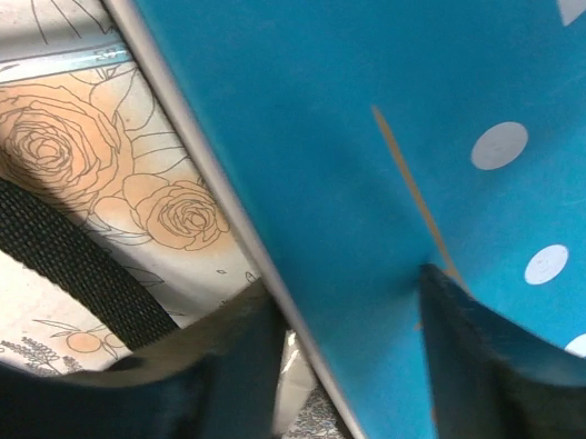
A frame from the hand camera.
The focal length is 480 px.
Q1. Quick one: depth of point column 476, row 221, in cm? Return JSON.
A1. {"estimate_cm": 14.2}

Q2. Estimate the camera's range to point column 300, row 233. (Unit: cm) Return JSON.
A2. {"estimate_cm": 12.8}

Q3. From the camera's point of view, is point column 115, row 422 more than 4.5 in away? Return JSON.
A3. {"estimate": false}

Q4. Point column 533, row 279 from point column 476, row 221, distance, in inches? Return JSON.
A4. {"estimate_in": 1.4}

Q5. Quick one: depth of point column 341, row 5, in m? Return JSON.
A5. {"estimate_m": 0.108}

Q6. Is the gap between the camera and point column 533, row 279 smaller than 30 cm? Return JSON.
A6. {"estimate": true}

